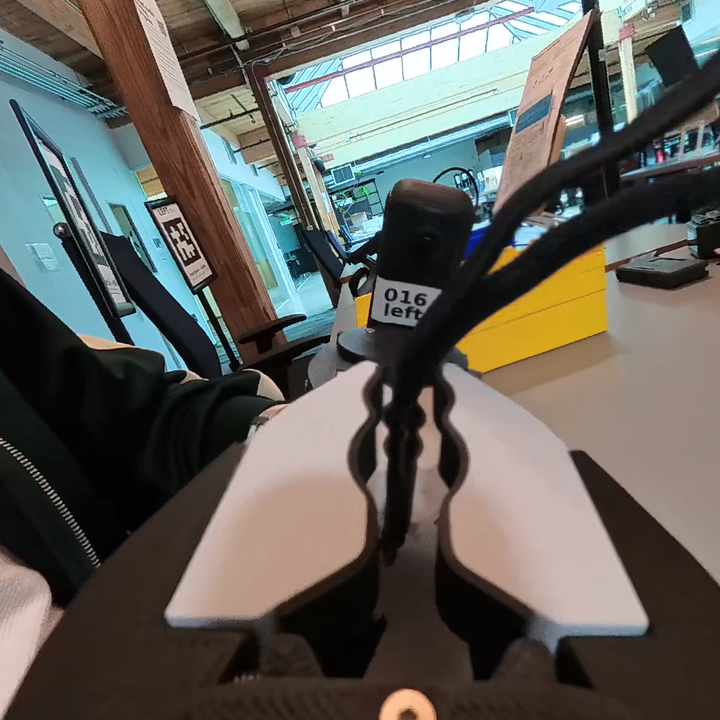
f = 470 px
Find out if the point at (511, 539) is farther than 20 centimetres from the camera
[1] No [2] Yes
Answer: 1
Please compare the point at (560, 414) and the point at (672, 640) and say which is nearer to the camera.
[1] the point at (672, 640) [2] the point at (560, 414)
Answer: 1
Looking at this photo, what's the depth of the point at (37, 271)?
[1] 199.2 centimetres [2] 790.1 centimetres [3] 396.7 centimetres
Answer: 3
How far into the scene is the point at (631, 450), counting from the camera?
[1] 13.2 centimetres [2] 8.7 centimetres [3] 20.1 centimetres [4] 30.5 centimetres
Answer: 4
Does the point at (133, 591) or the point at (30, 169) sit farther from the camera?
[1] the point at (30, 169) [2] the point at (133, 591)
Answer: 1
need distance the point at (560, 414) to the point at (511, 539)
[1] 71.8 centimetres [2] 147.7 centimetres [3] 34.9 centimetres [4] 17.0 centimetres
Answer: 3
